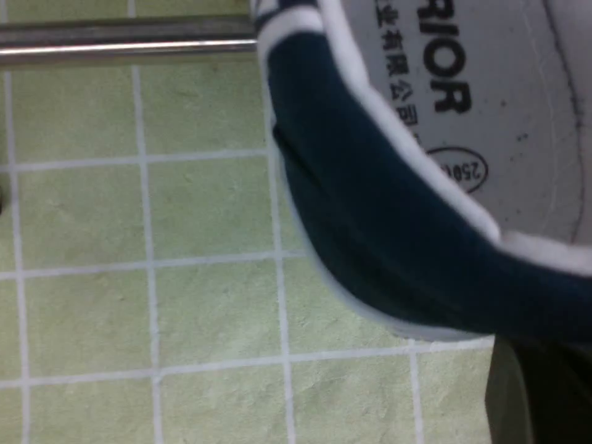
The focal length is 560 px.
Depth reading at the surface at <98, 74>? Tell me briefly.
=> 218 millimetres, roughly.
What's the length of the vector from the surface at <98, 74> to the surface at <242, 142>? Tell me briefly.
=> About 61 millimetres, straight-line.
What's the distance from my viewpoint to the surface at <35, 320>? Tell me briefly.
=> Approximately 215 millimetres.
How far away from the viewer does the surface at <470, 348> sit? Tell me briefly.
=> Approximately 217 millimetres.
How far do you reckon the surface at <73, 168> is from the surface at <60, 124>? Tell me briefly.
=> Estimated: 17 millimetres.
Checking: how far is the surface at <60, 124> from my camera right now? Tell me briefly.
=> About 217 millimetres from the camera.
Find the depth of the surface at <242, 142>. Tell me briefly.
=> It's 219 millimetres away.
